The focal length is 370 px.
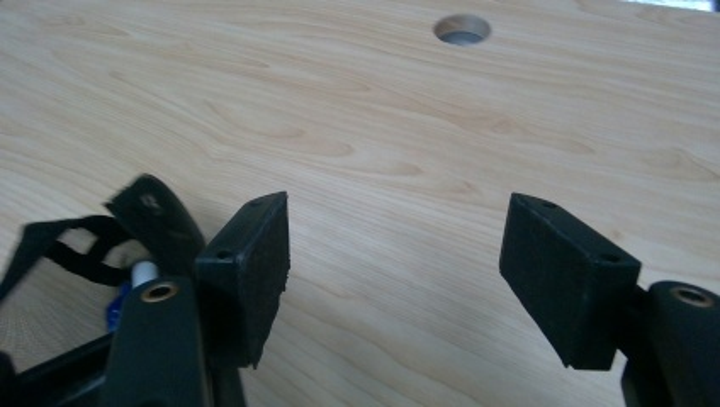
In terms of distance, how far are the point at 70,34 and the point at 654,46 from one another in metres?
0.55

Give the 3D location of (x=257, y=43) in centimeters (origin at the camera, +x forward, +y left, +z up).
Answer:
(34.5, 9.6, 15.0)

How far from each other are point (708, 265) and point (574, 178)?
0.08m

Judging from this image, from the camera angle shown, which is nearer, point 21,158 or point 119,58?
point 21,158

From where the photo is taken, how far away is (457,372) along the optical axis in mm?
172

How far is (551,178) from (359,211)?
120 mm

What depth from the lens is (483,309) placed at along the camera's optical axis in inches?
7.37

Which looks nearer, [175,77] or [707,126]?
[707,126]

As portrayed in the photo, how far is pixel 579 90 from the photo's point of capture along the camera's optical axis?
0.27 meters

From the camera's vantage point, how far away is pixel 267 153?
0.864ft

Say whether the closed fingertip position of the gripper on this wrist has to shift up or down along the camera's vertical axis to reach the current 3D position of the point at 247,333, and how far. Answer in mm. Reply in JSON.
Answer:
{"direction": "down", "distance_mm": 20}

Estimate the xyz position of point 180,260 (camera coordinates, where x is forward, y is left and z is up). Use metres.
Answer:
(0.174, 0.084, -0.027)

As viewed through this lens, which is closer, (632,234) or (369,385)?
(369,385)

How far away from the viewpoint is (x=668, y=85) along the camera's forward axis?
0.859ft

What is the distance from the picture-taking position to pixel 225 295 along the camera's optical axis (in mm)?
73

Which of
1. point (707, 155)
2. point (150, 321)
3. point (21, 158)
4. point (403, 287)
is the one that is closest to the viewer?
point (150, 321)

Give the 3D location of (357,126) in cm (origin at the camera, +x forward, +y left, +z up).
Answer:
(27.0, 0.1, 5.6)

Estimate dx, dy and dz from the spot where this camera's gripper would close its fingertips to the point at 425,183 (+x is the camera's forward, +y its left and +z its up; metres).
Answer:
(0.122, -0.033, 0.019)

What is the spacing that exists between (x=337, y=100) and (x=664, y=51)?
0.838 ft

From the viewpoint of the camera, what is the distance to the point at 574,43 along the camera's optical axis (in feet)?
0.98

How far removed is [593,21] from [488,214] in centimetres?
22.6

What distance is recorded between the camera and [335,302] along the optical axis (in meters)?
0.20

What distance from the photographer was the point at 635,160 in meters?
0.23

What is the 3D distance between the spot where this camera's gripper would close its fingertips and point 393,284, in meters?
0.10

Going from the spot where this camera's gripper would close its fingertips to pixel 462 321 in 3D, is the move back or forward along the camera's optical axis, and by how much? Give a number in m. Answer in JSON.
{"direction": "forward", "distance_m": 0.073}

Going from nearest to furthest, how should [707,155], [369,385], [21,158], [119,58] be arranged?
[369,385], [707,155], [21,158], [119,58]

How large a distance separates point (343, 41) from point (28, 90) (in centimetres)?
29.5
